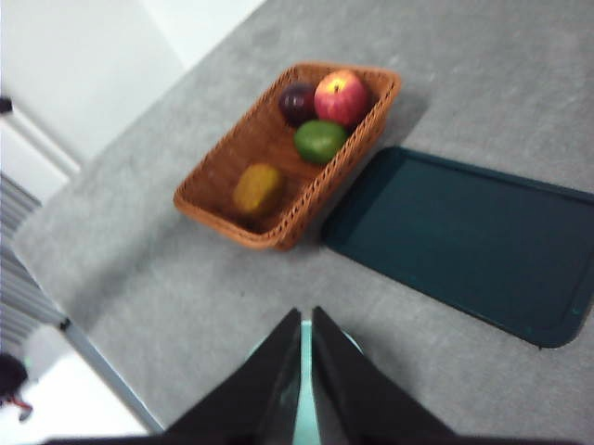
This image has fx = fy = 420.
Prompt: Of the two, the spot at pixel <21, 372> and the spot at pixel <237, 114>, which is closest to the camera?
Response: The spot at pixel <21, 372>

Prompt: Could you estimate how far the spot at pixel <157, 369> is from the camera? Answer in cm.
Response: ~46 cm

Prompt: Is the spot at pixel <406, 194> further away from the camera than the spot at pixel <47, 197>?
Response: No

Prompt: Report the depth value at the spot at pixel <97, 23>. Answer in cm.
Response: ~132 cm

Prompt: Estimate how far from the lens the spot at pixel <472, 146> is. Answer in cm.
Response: ~49 cm

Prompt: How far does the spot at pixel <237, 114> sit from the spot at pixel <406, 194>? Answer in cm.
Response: ~36 cm

